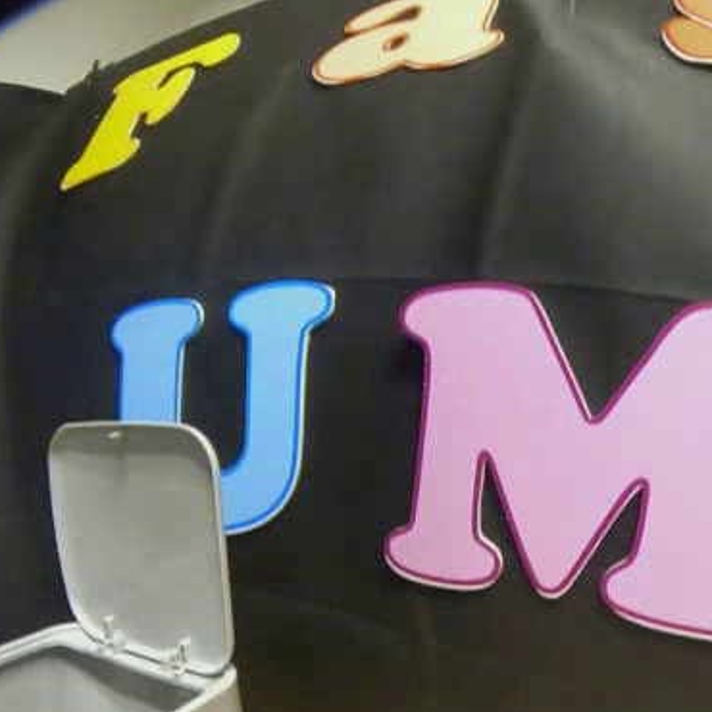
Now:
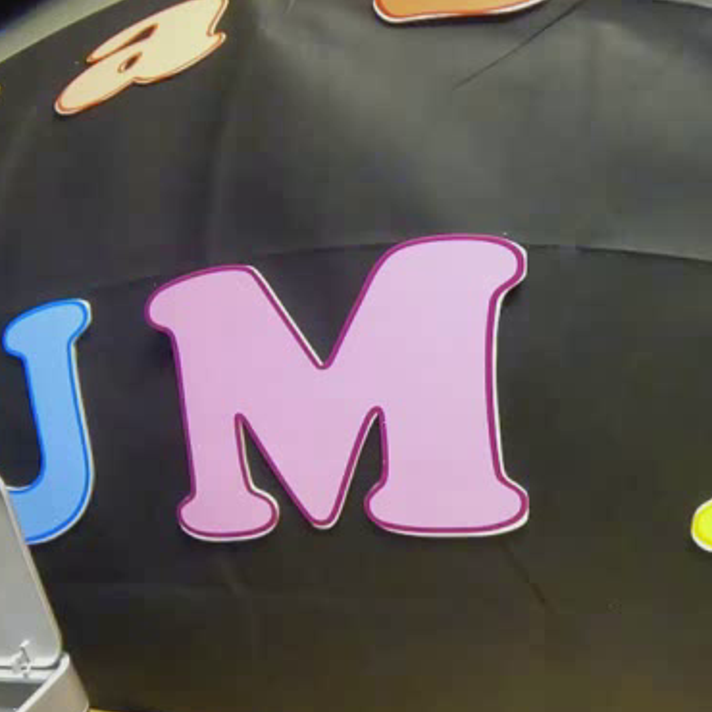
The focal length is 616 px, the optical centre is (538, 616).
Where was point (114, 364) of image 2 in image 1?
[347, 364]
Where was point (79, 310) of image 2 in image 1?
[323, 297]
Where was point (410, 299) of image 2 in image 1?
[703, 367]
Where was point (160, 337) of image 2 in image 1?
[411, 347]
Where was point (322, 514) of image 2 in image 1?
[551, 581]
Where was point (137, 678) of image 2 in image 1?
[281, 699]
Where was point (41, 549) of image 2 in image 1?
[231, 541]
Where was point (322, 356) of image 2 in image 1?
[593, 409]
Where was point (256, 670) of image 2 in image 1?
out of view
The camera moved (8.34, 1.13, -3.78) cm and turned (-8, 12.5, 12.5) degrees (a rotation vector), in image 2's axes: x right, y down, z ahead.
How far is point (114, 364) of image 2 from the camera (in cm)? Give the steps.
In image 1: (347, 364)
Lens distortion: too large to triangulate
Depth: about 45.5 cm
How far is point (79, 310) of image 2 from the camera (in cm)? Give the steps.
In image 1: (323, 297)
Lens distortion: too large to triangulate
Depth: about 41.8 cm
